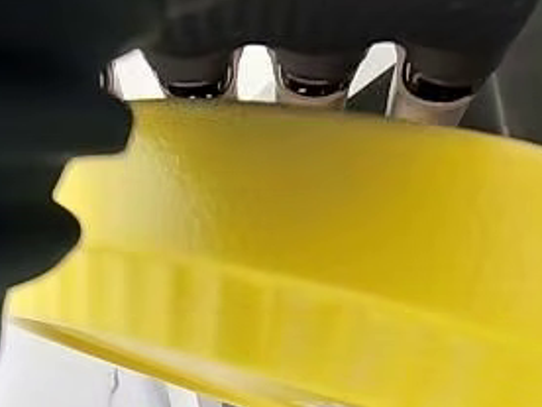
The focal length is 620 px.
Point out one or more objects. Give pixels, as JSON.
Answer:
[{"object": "yellow plate", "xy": [497, 327]}]

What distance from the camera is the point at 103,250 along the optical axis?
9.2 cm

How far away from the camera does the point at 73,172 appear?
98 millimetres

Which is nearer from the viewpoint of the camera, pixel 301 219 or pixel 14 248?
pixel 14 248

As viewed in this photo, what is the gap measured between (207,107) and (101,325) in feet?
0.122

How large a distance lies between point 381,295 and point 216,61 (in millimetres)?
49

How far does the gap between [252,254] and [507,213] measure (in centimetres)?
3.2

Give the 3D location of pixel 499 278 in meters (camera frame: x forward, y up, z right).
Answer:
(0.073, -0.009, 0.027)

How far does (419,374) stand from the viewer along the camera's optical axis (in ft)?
0.248

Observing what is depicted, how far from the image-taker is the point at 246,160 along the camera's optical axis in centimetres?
8.8

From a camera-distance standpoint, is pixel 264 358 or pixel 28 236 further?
pixel 264 358

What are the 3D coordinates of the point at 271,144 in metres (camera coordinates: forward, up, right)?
(0.088, 0.008, 0.000)

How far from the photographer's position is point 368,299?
0.076 metres

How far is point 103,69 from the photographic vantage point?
6.3cm

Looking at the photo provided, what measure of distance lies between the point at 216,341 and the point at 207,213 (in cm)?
1.8

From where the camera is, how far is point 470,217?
78 mm

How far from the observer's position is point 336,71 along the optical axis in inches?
4.14
